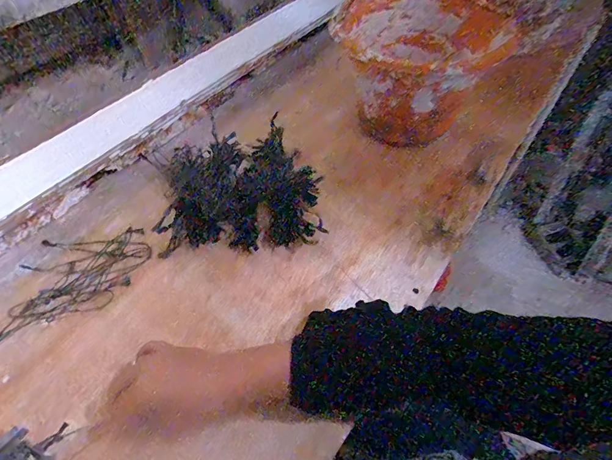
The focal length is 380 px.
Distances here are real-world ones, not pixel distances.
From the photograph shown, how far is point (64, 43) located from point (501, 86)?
2435mm

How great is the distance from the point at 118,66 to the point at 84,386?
2487 mm

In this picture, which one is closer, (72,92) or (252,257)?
(252,257)

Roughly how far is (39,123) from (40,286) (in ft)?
7.588

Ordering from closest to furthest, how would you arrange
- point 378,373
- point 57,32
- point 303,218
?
point 378,373 → point 303,218 → point 57,32

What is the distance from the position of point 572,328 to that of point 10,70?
8.626ft

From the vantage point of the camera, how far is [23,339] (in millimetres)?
417

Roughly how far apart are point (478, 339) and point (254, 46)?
2.559 feet

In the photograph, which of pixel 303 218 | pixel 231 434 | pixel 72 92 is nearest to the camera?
pixel 231 434

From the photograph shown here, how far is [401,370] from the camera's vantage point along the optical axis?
407 mm

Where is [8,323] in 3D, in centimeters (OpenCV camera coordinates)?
(-33.5, 10.5, 42.9)

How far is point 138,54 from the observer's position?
2.318 m

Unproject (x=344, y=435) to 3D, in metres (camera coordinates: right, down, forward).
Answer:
(0.037, 0.196, 0.365)

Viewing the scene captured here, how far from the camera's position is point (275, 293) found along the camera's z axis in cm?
46.1

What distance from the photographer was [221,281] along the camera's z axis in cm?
47.4

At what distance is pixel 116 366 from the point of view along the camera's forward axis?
1.295ft

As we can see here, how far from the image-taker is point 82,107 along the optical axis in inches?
94.19

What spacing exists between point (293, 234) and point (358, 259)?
0.298 ft

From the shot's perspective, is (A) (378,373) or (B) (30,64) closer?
(A) (378,373)

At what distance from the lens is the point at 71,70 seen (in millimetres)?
2221

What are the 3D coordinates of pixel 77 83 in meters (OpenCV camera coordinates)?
(-1.370, -0.876, 2.285)

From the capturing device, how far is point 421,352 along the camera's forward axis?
39.7 cm

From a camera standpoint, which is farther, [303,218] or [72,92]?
[72,92]
